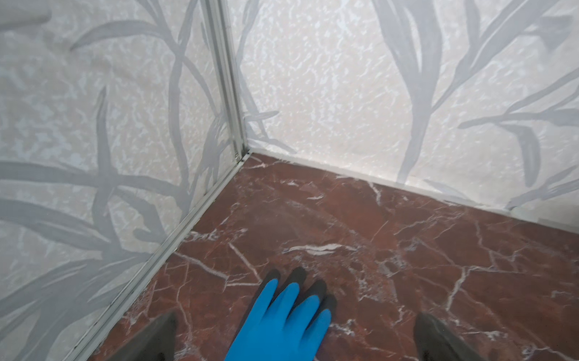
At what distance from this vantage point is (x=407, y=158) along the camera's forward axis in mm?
491

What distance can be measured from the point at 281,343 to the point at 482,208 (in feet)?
1.44

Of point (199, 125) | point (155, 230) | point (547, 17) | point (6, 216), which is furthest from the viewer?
point (199, 125)

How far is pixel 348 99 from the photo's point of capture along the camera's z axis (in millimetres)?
468

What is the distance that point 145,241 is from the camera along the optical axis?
1.397ft

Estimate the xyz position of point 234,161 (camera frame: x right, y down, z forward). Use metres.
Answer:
(-0.141, -0.045, 0.626)

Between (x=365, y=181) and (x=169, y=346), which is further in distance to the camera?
(x=365, y=181)

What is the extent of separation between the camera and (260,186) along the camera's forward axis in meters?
0.50

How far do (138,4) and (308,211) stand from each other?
0.39 m

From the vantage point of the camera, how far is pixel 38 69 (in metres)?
0.26

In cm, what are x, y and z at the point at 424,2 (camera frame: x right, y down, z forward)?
(19.2, -23.5, 34.6)

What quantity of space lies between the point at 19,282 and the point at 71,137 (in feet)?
0.54

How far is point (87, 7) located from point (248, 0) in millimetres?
239

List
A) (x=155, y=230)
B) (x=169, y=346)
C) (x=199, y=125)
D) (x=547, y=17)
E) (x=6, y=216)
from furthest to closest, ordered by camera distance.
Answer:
(x=199, y=125)
(x=155, y=230)
(x=547, y=17)
(x=6, y=216)
(x=169, y=346)

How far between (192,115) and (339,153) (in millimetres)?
313

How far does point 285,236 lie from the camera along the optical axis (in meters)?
0.41

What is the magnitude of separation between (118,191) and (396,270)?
0.43 metres

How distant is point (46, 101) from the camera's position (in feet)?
0.88

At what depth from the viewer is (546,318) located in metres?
0.32

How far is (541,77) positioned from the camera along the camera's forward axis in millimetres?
345

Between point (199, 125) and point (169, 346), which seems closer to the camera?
point (169, 346)

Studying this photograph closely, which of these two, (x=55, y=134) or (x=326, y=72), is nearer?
(x=55, y=134)

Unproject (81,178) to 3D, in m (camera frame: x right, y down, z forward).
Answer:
(-0.267, -0.002, 0.315)
